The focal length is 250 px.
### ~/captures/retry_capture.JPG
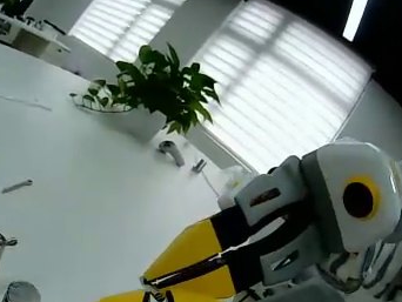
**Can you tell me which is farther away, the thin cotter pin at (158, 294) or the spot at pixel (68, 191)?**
The spot at pixel (68, 191)

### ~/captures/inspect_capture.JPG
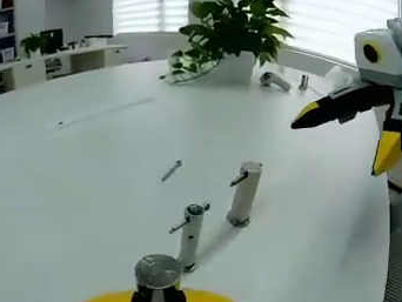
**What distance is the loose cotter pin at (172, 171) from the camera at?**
1.1 feet

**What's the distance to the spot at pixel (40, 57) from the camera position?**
8.2 feet

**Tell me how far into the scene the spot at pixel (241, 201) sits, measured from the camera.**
0.8 feet

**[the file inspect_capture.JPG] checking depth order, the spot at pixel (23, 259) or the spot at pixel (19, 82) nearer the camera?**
The spot at pixel (23, 259)

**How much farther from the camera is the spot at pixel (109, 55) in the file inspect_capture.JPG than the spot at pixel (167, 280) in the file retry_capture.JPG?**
9.5 feet

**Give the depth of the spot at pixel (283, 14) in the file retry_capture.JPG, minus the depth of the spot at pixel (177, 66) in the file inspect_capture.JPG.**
5.7 feet

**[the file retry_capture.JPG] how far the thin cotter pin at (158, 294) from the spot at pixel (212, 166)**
4.8 feet

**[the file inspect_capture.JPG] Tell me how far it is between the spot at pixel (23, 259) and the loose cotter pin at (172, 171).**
0.7 feet

